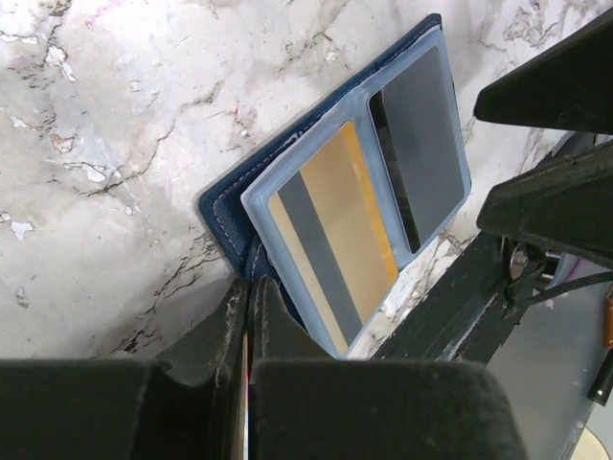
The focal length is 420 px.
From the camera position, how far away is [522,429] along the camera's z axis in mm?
459

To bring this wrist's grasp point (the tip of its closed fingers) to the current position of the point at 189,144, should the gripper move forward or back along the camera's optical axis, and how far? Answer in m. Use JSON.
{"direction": "back", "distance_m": 0.020}

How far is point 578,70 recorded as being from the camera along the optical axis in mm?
171

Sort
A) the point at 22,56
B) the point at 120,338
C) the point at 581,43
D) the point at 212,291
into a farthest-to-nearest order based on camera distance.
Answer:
the point at 581,43 > the point at 212,291 > the point at 120,338 > the point at 22,56

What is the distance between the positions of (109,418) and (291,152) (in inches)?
4.92

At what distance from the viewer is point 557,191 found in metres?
0.12

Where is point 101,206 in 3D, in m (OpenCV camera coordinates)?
(-0.058, -0.007, 0.112)

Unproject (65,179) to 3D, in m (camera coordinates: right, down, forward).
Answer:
(-0.063, -0.013, 0.104)

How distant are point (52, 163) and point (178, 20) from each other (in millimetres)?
55

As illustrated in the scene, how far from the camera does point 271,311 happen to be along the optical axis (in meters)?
0.11

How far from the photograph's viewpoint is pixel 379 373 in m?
0.03

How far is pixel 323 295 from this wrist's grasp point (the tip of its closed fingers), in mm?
31

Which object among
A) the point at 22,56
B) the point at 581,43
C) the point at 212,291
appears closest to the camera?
the point at 22,56

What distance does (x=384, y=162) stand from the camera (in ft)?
0.60

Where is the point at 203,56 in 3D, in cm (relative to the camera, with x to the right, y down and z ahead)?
(-3.2, -5.4, 12.6)

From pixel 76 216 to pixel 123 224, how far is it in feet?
0.04

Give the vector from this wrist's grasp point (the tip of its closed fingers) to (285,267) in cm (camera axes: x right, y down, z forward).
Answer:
(1.1, -0.7, 0.0)

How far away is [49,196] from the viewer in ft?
0.34

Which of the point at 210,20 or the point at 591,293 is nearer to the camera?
the point at 210,20

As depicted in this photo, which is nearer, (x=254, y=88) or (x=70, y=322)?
(x=70, y=322)

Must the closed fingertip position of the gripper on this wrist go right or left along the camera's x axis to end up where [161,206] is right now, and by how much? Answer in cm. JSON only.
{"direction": "left", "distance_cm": 2.6}

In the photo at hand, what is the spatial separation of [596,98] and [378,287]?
0.382 ft

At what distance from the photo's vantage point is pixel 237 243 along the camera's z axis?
0.14m

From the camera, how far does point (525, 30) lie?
0.28m

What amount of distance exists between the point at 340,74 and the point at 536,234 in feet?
0.31

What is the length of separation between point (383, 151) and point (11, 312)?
14.7 cm

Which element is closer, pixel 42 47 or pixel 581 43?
pixel 42 47
